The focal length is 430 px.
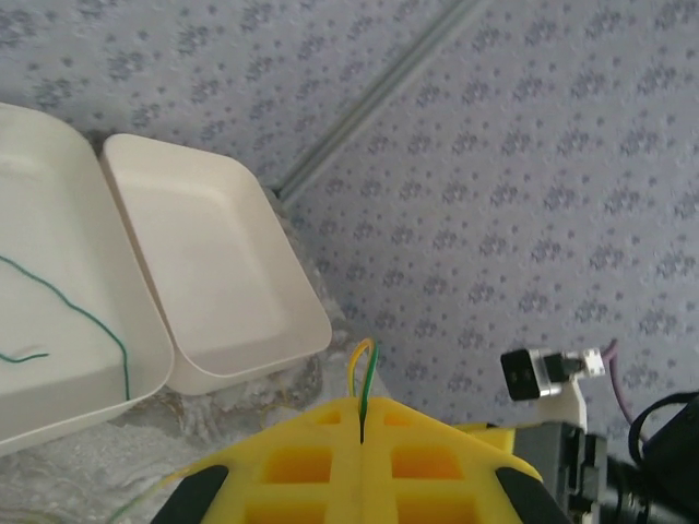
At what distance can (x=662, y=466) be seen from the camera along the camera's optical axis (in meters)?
0.294

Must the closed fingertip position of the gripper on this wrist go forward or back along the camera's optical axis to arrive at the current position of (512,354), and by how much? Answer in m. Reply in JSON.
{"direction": "forward", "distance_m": 0.260}

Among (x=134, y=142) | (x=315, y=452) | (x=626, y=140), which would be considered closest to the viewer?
(x=315, y=452)

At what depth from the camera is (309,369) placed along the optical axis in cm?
67.4

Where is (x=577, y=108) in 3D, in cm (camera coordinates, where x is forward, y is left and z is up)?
(65.8, -34.4, 23.9)

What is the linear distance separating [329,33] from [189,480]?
695mm

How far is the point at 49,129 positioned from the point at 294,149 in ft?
1.446

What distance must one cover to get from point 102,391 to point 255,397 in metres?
0.191

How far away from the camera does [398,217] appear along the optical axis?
833mm

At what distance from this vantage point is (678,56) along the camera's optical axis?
0.589 meters

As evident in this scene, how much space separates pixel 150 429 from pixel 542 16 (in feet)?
2.625

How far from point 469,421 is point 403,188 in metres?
0.452

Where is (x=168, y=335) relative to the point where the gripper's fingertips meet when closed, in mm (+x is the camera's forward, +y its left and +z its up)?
(356, 197, -42)

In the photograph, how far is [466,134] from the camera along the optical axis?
0.752m

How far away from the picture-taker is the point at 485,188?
29.16 inches

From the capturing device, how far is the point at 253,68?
0.626 metres

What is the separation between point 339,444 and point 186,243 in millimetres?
622

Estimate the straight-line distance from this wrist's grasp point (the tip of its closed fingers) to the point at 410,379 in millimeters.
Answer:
780

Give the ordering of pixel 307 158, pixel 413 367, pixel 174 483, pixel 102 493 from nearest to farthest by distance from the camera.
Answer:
pixel 102 493
pixel 174 483
pixel 413 367
pixel 307 158

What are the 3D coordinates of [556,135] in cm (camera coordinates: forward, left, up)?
(67.6, -32.0, 20.2)

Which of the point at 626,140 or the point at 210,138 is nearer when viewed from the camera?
the point at 626,140

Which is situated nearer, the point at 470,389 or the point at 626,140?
the point at 626,140

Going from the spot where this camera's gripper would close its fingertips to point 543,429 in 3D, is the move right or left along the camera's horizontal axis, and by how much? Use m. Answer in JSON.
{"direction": "right", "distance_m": 0.119}

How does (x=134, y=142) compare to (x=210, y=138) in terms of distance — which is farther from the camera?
(x=210, y=138)

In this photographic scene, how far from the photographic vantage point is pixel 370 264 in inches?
34.31

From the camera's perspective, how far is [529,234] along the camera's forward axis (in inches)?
27.89

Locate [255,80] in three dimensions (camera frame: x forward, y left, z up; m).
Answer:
(0.647, 0.151, 0.277)
